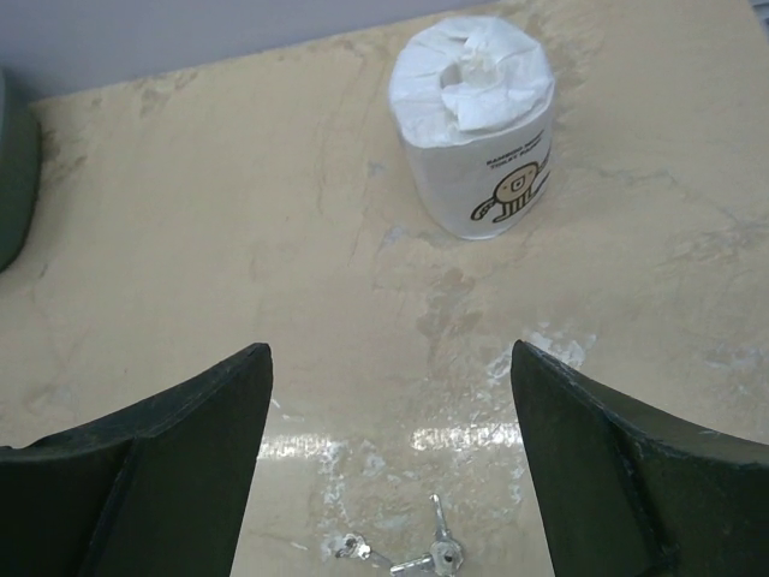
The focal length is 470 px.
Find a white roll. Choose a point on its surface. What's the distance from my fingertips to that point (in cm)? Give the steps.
Where the fingertips would meet: pixel (389, 352), depth ≈ 14.9 cm
White roll: pixel (471, 83), depth ≈ 28.2 cm
Ahead = object depth - fingertip depth = 28.2 - 14.9 = 13.3 cm
Right of the fingertips ≈ 4.8 cm
Down from the fingertips ≈ -14.5 cm
Distance = √(ahead² + right² + down²) = √(13.3² + 4.8² + (-14.5)²) = 20.3 cm
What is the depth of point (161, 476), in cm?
7.9
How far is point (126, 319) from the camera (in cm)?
41.0
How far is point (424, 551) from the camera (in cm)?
30.0
